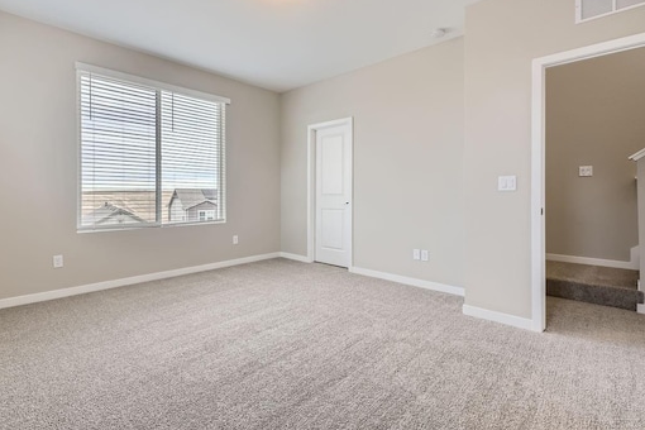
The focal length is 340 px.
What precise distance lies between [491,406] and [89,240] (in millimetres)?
3841

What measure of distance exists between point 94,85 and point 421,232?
4016mm

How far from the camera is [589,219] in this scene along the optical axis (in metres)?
4.49

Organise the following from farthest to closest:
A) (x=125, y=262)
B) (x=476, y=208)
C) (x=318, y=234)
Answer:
(x=318, y=234), (x=125, y=262), (x=476, y=208)

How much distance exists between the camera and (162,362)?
2.17 meters

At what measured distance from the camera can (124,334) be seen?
8.39 feet

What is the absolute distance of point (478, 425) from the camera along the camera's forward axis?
169 centimetres

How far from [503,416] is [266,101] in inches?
191

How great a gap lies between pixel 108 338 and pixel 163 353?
56cm

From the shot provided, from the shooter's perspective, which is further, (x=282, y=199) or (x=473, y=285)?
(x=282, y=199)

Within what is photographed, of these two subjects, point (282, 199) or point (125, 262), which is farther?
point (282, 199)

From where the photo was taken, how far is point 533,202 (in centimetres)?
275

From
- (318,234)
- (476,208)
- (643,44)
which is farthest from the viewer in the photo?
(318,234)

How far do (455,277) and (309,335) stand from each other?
1.95m

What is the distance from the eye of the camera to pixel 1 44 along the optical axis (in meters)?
2.84

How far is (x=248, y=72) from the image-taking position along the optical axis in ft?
14.8

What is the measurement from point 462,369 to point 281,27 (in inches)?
129

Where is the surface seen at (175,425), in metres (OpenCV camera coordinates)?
(-0.70, 0.98, 1.60)

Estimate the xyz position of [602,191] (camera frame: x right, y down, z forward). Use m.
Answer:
(3.45, -0.31, 4.42)

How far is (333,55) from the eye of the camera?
399 cm

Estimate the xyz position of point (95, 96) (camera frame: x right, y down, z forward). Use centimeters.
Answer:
(-249, -130, 346)

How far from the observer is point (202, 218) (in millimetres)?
4603

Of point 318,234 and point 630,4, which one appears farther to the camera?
point 318,234
